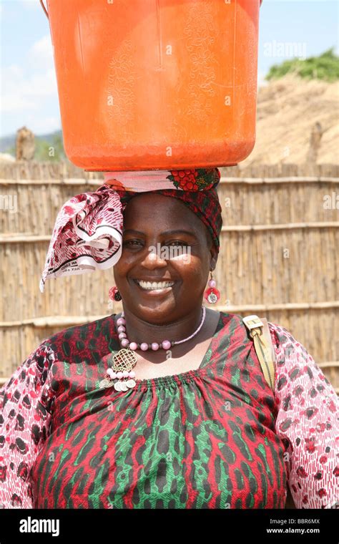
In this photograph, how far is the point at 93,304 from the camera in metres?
6.11

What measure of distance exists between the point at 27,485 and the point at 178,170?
1063 millimetres

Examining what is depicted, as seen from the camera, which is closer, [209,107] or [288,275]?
[209,107]

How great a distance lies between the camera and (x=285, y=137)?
11.6m

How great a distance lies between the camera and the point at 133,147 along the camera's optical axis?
6.54 ft

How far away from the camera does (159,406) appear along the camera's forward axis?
7.08 feet

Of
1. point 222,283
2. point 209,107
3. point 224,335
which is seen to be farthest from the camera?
point 222,283

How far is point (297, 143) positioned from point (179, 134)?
31.6 feet

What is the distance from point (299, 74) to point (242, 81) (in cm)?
2105

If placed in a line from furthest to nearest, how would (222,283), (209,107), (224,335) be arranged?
(222,283), (224,335), (209,107)

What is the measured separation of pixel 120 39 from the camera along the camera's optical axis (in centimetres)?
191

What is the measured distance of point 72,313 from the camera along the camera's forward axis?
6.07 metres

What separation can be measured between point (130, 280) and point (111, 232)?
0.20 m

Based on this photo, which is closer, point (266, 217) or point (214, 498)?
point (214, 498)

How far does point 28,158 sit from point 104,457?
198 inches

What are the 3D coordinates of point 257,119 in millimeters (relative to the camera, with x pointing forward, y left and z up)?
(13945, -1667, 2868)

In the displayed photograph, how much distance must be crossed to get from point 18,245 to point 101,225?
3907 millimetres

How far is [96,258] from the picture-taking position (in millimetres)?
2229

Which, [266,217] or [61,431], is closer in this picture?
[61,431]

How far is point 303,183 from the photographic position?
21.8 feet

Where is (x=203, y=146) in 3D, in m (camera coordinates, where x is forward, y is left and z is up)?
(2.01, -0.09, 0.34)

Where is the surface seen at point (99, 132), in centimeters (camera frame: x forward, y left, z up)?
(202, 19, 38)

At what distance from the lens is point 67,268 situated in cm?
230
